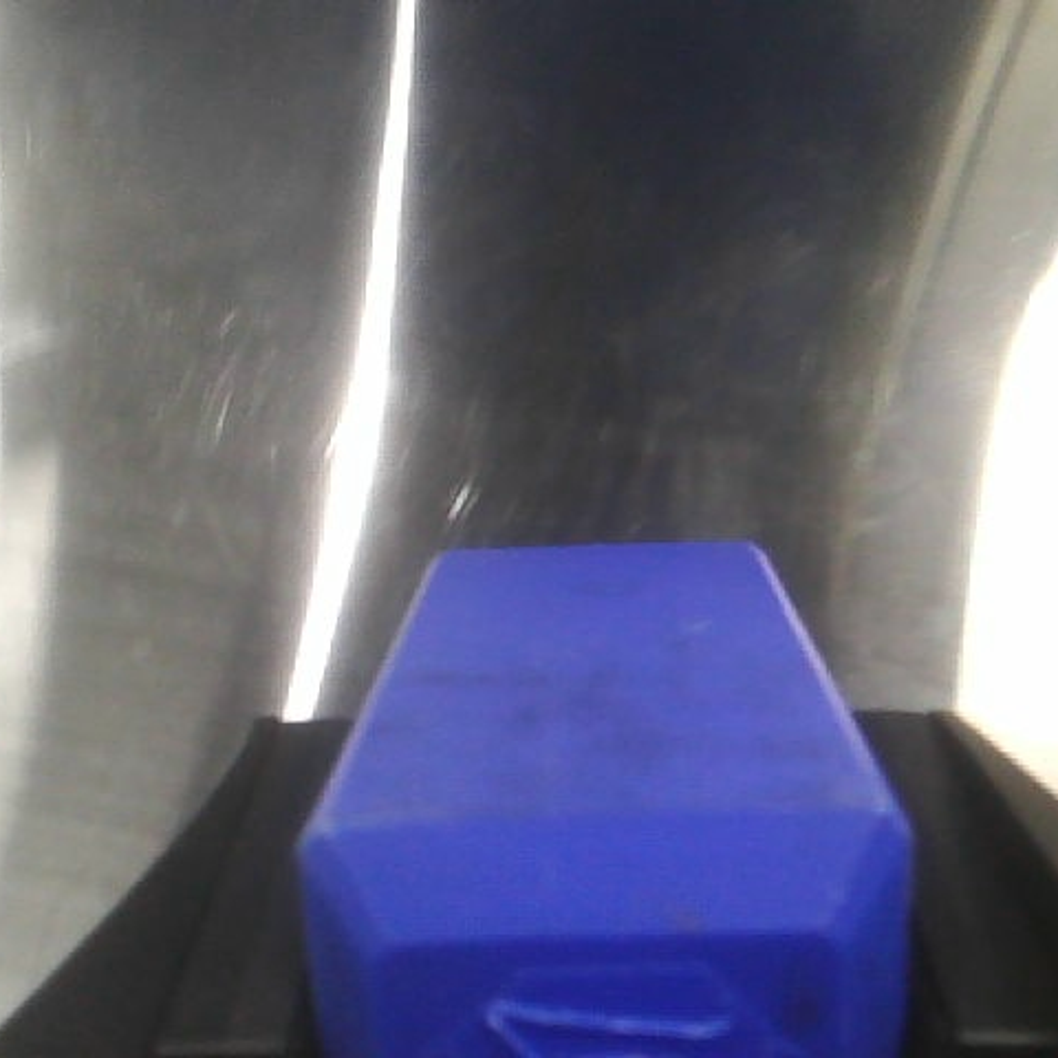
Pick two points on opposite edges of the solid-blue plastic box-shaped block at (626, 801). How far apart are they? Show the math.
Actual size ≈ 3.8 cm
Opposite edges: (322, 801), (893, 801)
Apparent size = 893 − 322 = 571 px
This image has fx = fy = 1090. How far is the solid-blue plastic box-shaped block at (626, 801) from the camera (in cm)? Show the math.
Depth = focal length × actual size / apparent size = 1090 × 3.8 / 571 = 7.3 cm
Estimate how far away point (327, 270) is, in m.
0.283
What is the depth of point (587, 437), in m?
0.269
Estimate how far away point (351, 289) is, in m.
0.281
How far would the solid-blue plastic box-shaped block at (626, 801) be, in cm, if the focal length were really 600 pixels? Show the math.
Depth = focal length × actual size / apparent size = 600 × 3.8 / 571 = 4.0 cm
